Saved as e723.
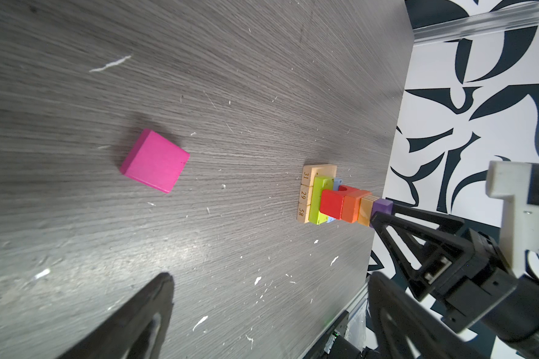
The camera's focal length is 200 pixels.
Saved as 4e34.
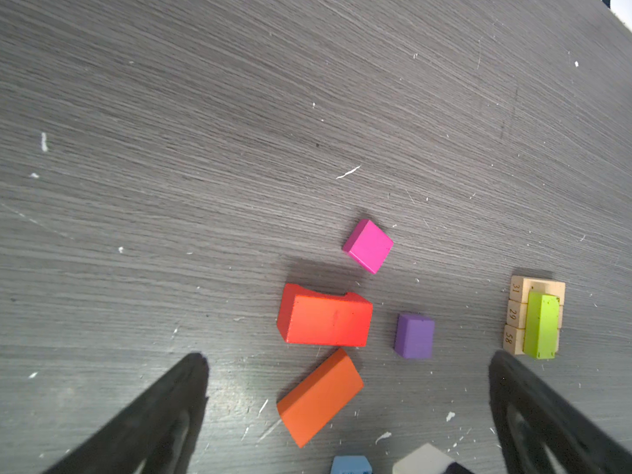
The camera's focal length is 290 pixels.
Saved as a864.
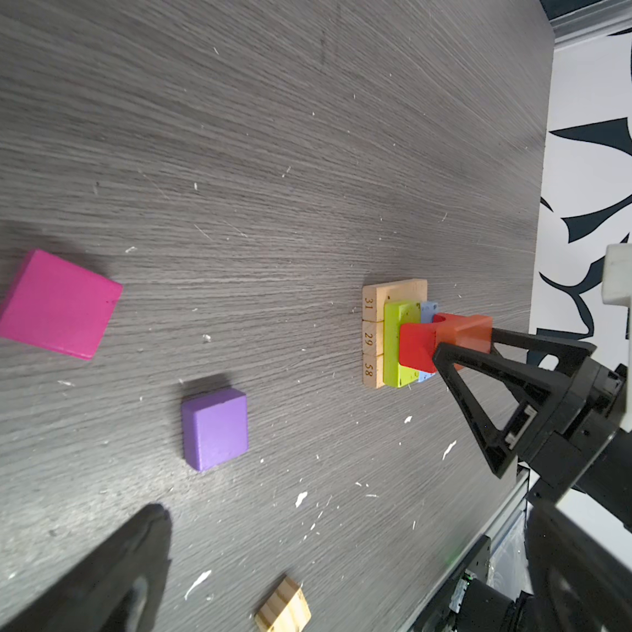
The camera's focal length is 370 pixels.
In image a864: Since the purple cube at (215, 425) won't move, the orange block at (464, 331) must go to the left in the image to meet it.
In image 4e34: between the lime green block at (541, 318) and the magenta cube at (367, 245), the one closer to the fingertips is the magenta cube.
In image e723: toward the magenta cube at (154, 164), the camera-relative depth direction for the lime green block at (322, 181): closer
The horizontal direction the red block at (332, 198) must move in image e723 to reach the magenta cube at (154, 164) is left.
